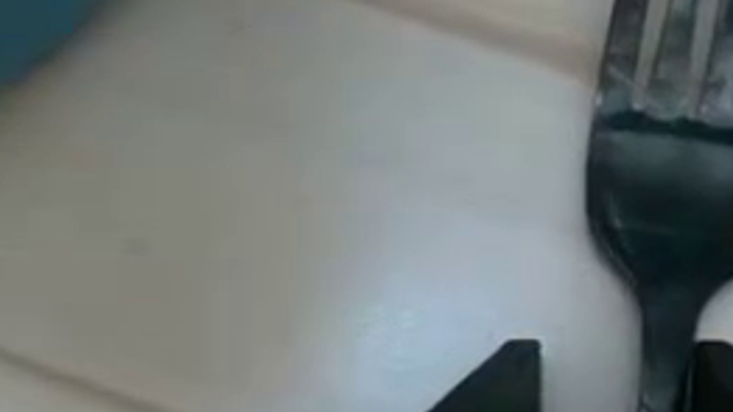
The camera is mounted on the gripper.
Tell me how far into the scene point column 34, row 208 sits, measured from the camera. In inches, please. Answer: 4.0
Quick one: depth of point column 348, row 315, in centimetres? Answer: 9.4
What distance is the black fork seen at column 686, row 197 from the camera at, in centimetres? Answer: 9.0
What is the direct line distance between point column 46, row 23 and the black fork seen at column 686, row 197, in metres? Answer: 0.073
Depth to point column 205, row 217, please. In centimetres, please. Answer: 9.9
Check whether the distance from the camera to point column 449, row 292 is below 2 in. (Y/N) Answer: N
